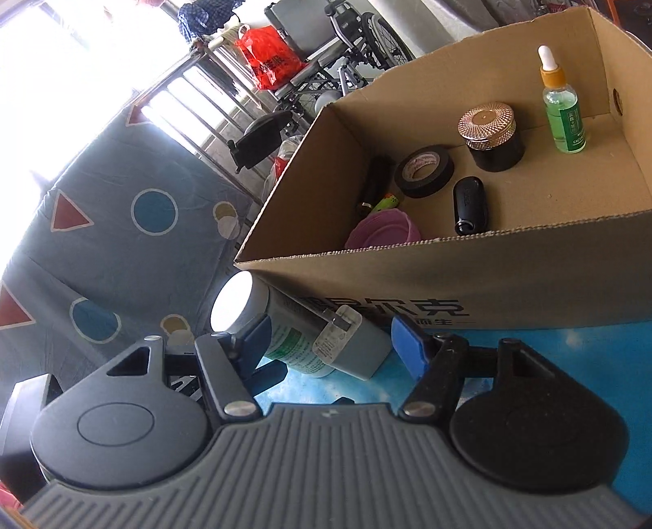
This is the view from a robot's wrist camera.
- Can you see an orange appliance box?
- no
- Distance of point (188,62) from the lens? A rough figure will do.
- around 56 inches
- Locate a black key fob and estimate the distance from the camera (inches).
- (471,206), 9 inches
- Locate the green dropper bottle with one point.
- (564,118)
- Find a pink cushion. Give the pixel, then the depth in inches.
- not in the image
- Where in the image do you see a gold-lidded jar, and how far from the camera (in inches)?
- (489,134), 9 inches
